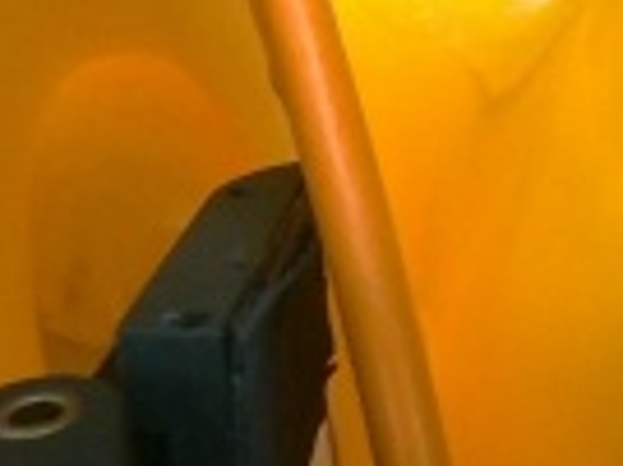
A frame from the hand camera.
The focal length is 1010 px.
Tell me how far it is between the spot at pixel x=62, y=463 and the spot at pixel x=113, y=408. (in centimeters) It's about 0.6 centimeters.
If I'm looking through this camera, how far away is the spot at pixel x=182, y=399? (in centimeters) It's about 7.9 centimeters away.
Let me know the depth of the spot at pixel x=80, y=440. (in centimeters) It's about 7.4 centimeters away.
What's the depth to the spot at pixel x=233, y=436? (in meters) Estimated at 0.080 meters.
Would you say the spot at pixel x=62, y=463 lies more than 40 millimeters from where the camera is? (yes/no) yes
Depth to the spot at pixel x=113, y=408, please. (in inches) Roughly 3.0 inches from the viewpoint.
